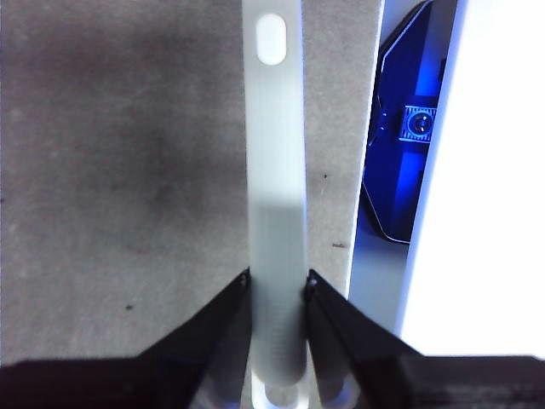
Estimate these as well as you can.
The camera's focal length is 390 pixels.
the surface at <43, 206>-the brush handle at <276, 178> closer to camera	brush handle at <276, 178>
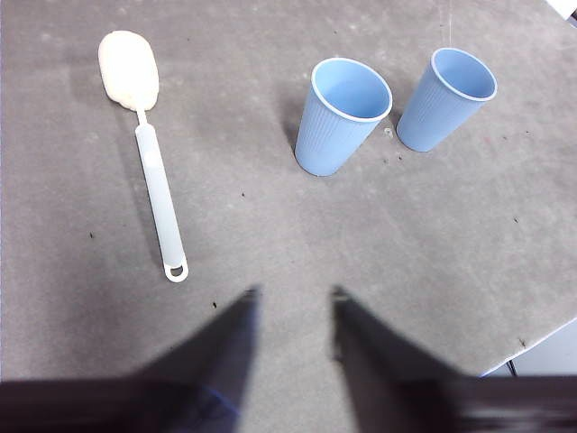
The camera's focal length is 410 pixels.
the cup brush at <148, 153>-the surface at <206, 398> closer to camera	surface at <206, 398>
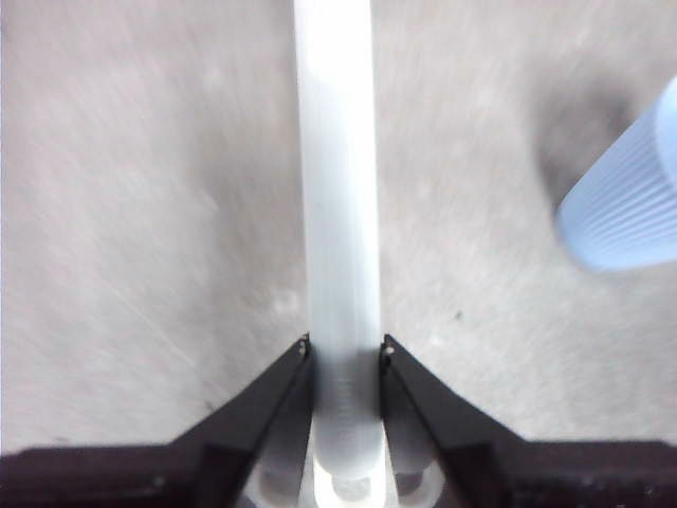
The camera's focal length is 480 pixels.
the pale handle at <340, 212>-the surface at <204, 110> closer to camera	pale handle at <340, 212>
